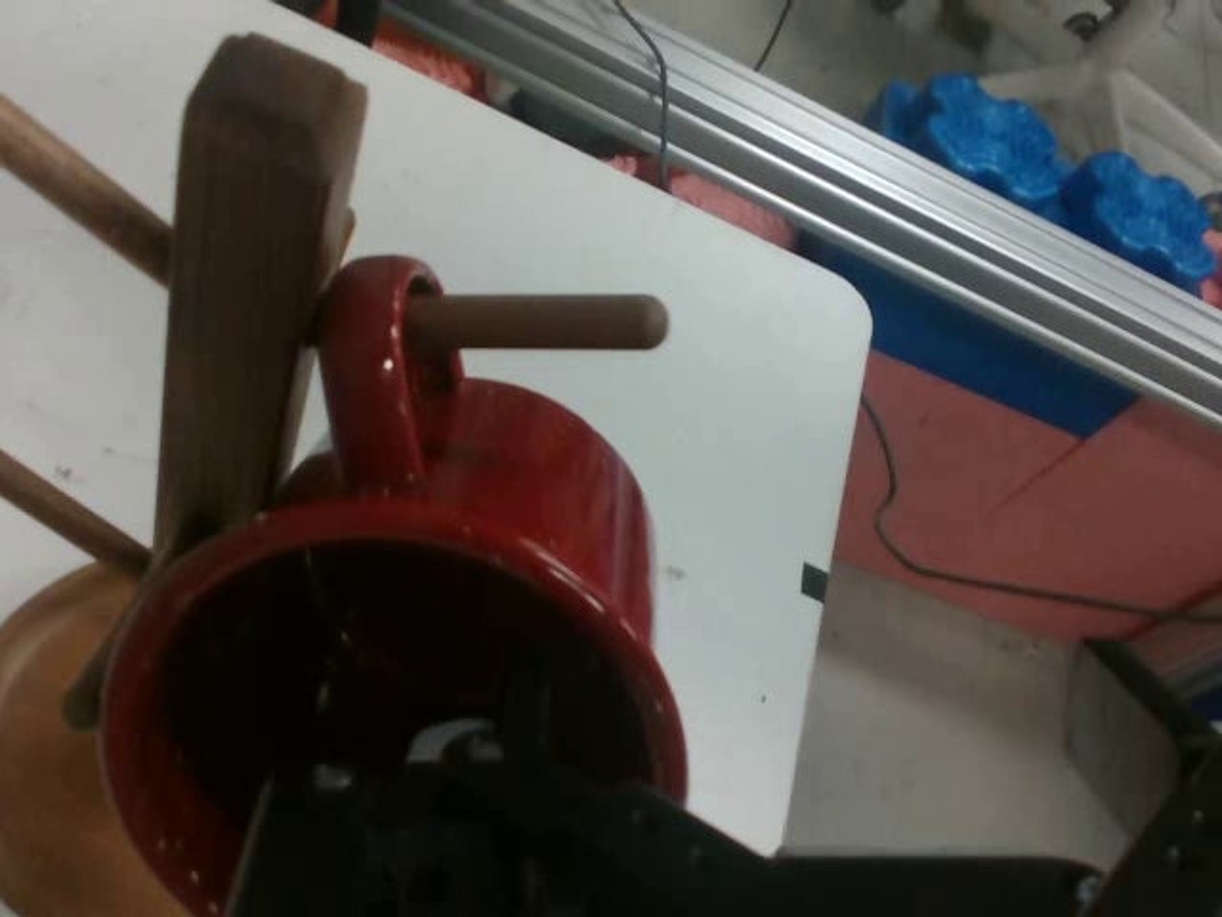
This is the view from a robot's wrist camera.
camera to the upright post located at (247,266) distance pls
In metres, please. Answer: 0.188 metres
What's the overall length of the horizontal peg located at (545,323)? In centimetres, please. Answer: 4.6 centimetres
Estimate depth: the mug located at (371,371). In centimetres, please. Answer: 19.5 centimetres
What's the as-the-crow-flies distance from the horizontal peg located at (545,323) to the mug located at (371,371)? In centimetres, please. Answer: 3.1 centimetres
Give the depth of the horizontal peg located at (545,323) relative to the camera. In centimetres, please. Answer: 19.3 centimetres
